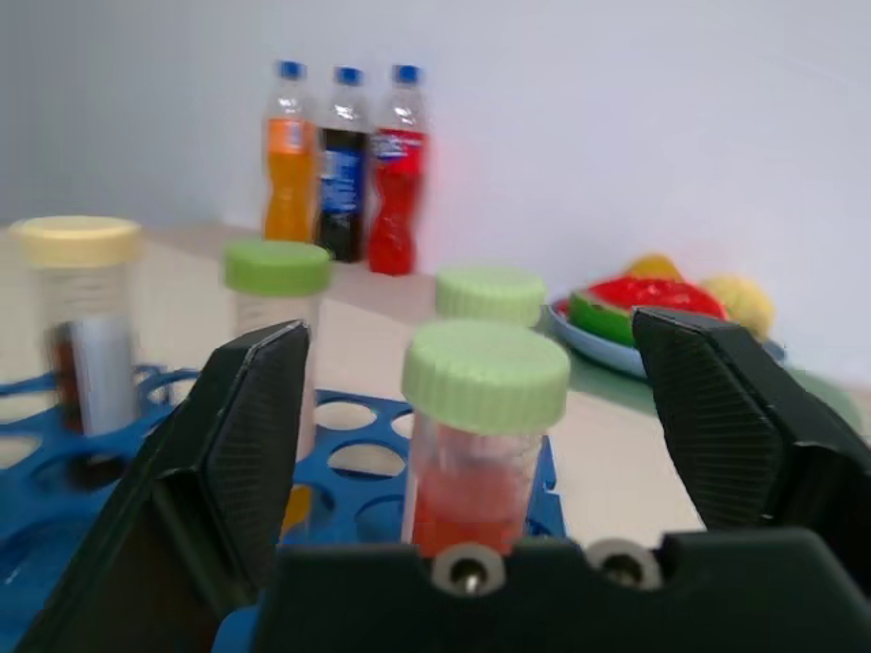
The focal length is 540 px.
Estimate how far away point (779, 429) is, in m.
0.063
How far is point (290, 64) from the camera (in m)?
0.711
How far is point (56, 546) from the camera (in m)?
0.156
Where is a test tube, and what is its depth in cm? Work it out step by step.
Location: (79, 257)
Edge pixels: (72, 216), (127, 424)
Apparent span = sqrt((127 - 72)^2 + (424 - 216)^2) = 215 px
Real span: about 7.8 cm
Depth = focal length * real span / apparent span = 540 * 7.8 / 215 = 19.6 cm
